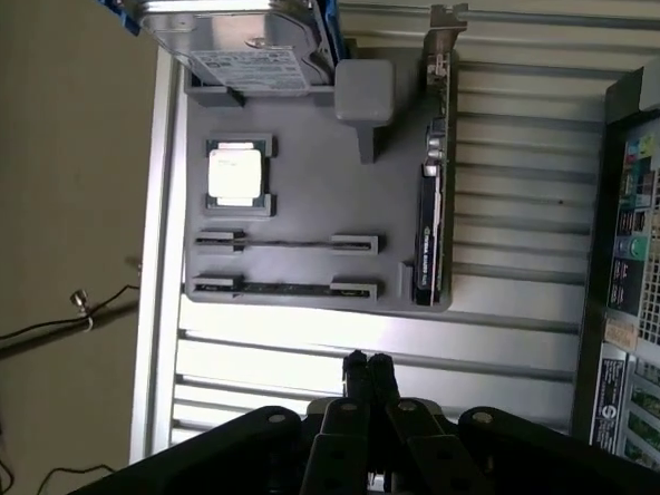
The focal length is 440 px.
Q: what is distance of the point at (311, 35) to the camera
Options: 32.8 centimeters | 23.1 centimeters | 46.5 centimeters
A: 23.1 centimeters
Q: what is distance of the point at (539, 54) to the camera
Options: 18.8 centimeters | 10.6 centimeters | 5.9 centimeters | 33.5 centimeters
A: 33.5 centimeters
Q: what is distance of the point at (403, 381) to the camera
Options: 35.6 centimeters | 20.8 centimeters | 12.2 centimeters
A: 35.6 centimeters
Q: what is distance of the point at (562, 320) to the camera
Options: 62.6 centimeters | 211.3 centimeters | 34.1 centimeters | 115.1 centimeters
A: 34.1 centimeters
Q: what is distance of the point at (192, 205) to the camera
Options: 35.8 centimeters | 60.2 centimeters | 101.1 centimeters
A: 35.8 centimeters
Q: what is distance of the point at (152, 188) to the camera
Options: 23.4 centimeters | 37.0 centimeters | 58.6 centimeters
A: 37.0 centimeters
